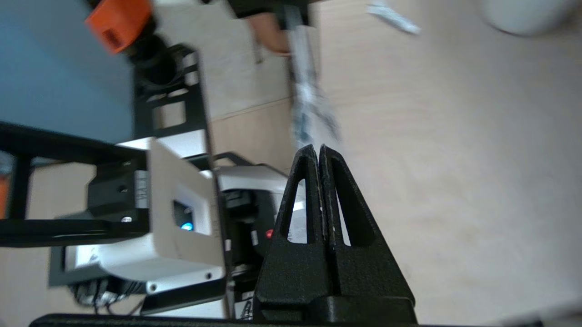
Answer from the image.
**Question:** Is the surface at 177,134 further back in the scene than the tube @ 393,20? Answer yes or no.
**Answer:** yes

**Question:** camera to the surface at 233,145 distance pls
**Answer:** 135.3cm

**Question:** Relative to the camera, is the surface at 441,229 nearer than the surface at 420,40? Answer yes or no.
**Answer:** yes

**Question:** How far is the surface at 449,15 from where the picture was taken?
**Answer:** 42.1cm

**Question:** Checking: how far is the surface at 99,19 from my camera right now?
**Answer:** 46.4cm

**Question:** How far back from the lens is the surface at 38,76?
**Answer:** 94.0cm

